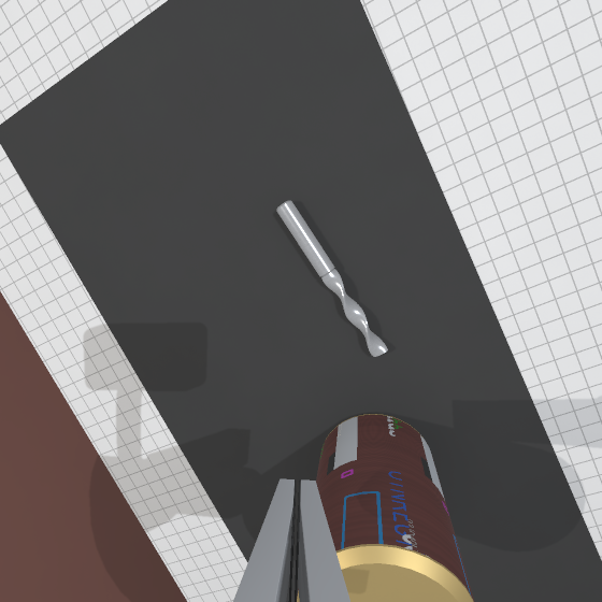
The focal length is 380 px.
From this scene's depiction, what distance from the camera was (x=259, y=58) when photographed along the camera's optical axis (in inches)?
8.47

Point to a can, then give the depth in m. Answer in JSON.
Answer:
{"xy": [389, 514], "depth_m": 0.166}

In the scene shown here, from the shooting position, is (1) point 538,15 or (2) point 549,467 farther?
(2) point 549,467

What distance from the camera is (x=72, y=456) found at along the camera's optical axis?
59.0cm

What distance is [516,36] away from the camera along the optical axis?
0.195 metres

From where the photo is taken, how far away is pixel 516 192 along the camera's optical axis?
21.1cm

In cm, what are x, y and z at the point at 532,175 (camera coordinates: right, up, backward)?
(12.6, 6.8, -20.8)

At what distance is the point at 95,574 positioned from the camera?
0.549 metres

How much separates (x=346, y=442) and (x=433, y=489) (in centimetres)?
5.3

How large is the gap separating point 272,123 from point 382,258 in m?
0.101

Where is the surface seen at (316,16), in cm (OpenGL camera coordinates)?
(0.8, 15.3, -20.6)

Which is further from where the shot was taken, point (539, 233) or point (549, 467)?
point (549, 467)

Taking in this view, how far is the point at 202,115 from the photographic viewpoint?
227 millimetres

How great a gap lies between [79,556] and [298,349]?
1.751 feet

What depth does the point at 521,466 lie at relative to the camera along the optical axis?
246 mm

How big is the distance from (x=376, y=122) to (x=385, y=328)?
0.392ft

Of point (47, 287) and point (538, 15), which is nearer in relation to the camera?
point (538, 15)

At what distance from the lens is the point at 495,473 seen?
0.250 meters
